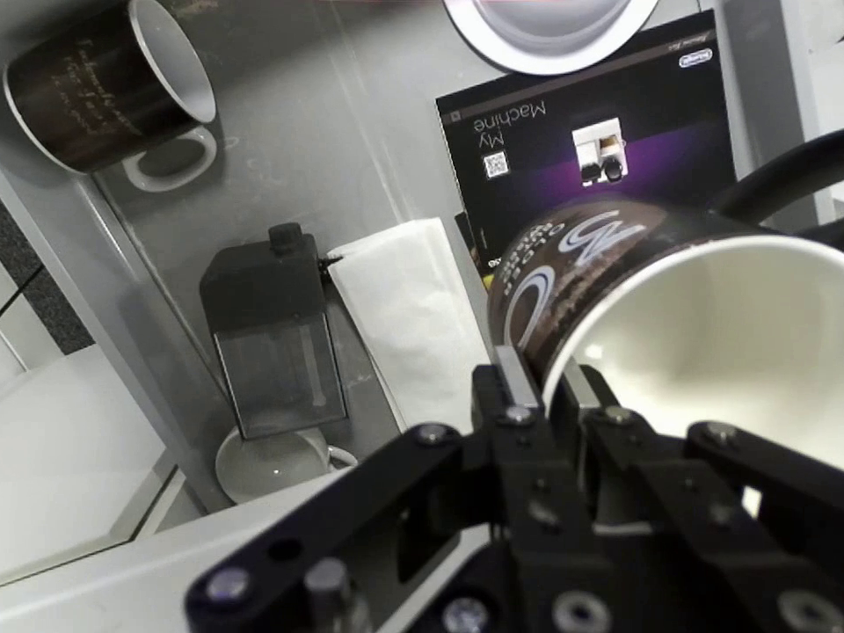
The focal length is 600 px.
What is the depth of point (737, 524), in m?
0.086
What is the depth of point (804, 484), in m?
0.103
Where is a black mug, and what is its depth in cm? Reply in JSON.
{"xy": [110, 93], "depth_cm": 38.2}
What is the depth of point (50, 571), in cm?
43.1
